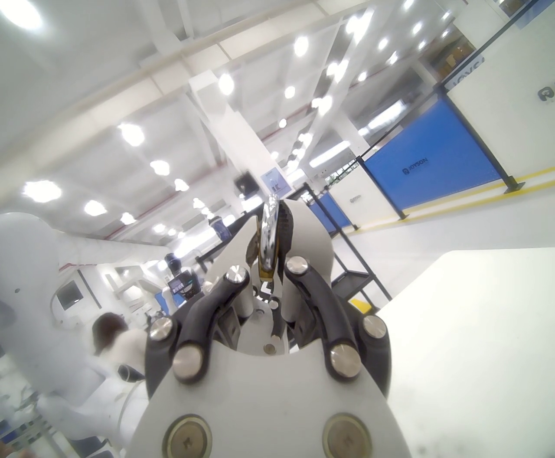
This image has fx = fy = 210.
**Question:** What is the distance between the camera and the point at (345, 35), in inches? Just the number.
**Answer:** 146.5

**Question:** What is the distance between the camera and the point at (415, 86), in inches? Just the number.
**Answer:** 200.4

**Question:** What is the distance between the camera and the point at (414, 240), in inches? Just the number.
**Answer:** 89.3

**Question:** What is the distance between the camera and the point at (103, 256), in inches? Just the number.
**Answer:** 191.7

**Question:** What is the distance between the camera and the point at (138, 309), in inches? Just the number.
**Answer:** 213.9

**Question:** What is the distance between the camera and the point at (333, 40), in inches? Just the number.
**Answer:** 143.2

